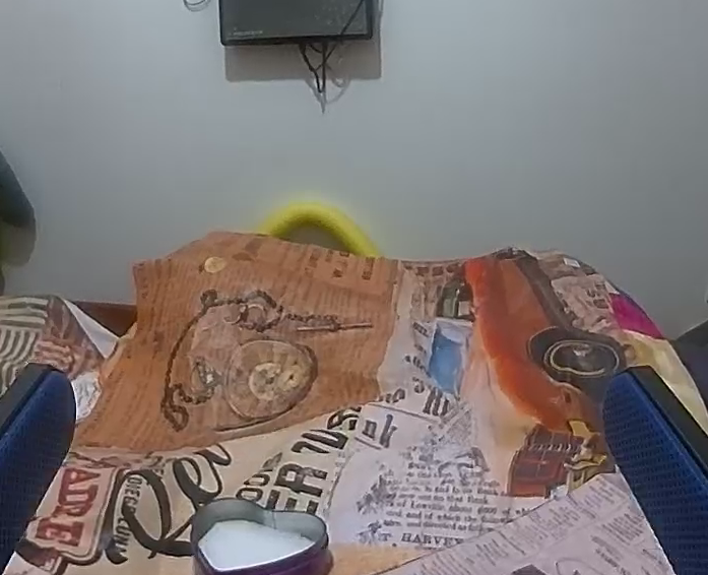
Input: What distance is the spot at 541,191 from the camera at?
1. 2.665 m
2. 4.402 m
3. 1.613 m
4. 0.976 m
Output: 3
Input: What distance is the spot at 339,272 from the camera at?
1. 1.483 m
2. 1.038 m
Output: 2
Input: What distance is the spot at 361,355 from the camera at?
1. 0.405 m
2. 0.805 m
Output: 2
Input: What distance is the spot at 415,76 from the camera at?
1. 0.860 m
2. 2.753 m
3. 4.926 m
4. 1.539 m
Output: 4
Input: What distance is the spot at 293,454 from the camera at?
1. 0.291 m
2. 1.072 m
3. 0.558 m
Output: 3
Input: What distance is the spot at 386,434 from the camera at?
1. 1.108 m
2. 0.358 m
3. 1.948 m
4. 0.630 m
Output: 4
